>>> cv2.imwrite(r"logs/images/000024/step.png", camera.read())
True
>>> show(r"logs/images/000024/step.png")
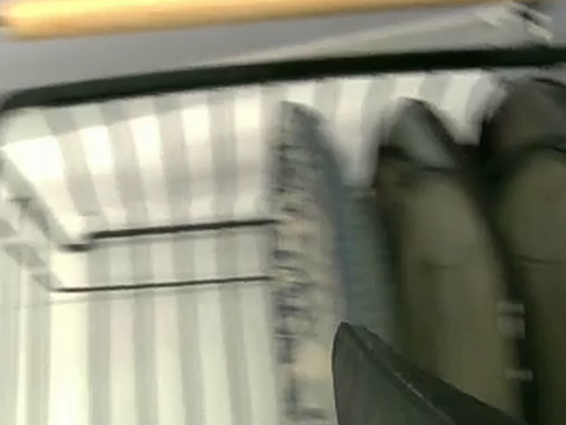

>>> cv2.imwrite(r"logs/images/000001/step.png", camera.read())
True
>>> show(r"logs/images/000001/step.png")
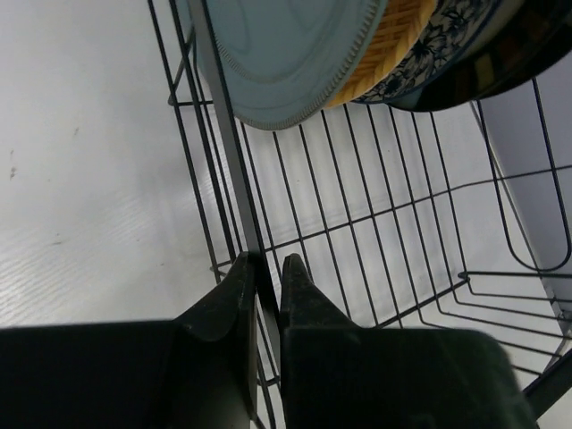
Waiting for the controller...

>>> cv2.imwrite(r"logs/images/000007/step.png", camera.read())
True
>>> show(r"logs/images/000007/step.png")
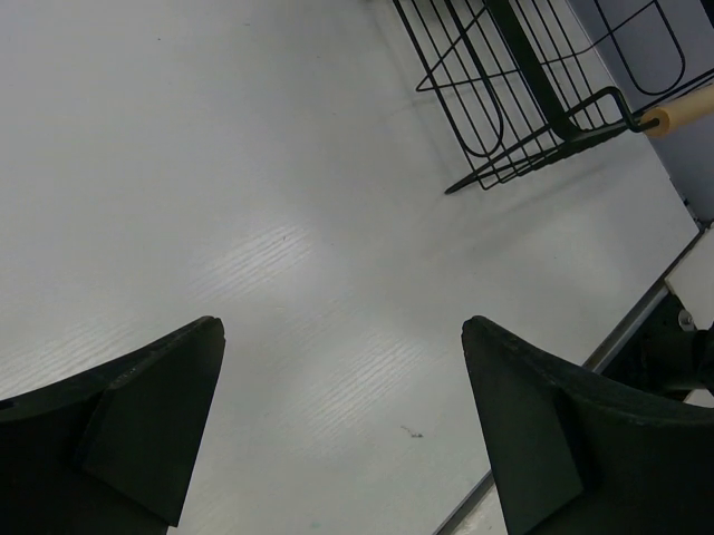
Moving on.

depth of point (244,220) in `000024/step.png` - 48 centimetres
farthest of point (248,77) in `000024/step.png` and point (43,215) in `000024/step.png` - point (43,215) in `000024/step.png`
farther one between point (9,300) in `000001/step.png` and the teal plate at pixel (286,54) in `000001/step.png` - point (9,300) in `000001/step.png`
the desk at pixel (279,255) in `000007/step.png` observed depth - 35 centimetres
